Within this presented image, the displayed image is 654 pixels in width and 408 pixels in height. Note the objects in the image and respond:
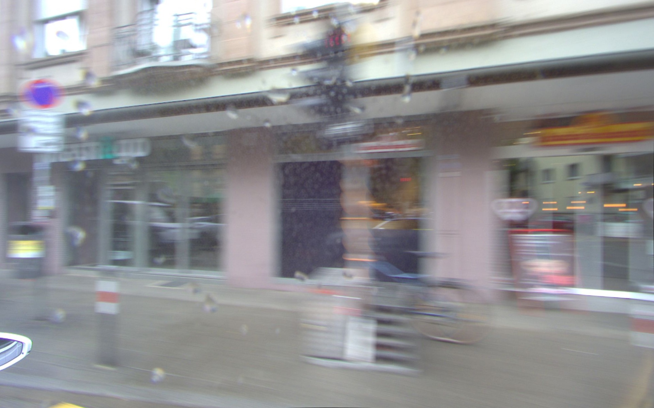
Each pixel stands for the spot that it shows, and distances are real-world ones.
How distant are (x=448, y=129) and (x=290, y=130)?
2.76 metres

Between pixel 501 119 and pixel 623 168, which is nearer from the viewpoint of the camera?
pixel 501 119

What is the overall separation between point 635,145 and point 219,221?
451 inches

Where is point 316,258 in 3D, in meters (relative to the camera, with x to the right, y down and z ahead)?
(-0.19, 0.84, 6.02)

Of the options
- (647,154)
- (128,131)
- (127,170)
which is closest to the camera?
(647,154)

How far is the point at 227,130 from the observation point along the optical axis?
659 centimetres

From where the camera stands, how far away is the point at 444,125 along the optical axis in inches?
213

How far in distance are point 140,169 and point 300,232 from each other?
12.9 feet

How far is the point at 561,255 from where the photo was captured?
4.79 m

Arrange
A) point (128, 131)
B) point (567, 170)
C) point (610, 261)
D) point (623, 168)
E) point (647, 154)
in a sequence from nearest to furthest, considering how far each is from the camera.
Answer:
1. point (647, 154)
2. point (128, 131)
3. point (610, 261)
4. point (623, 168)
5. point (567, 170)

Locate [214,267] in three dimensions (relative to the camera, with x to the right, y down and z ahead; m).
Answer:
(-2.65, 1.30, 7.80)

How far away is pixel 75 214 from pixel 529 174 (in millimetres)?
18326

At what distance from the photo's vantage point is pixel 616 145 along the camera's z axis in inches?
206

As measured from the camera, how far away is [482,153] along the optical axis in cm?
522

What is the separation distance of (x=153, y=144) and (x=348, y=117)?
643cm

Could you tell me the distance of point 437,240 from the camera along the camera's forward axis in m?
5.39

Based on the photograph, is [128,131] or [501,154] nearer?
[501,154]

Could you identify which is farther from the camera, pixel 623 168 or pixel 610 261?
pixel 623 168

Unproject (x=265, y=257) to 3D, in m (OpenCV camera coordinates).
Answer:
(-1.16, 0.86, 6.29)

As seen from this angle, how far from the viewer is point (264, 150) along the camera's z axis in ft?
20.8

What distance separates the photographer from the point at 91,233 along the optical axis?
27.8ft

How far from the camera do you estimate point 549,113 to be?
5349 mm

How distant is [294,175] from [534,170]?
48.3 feet
